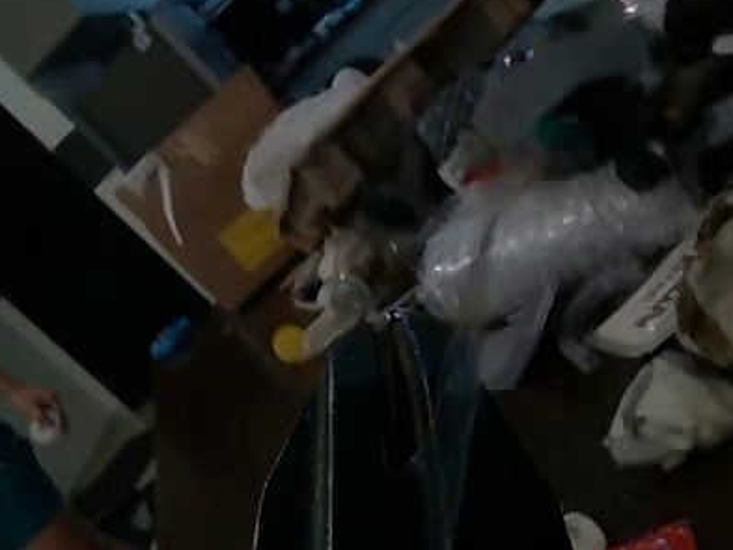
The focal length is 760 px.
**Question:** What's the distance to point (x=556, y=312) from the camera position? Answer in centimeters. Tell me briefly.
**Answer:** Around 41.0 cm.

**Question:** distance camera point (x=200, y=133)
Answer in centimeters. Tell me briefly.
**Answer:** It's roughly 90.1 cm from the lens.

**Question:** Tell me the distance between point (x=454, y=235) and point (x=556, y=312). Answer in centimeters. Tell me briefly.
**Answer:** Best guess: 8.2 cm.

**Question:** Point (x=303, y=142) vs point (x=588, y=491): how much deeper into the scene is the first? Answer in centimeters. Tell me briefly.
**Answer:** 33.6 cm, approximately.

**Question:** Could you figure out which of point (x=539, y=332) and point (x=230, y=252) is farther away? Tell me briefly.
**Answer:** point (x=230, y=252)

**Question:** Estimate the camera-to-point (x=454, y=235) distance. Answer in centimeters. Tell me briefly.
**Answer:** It's 46.0 cm away.

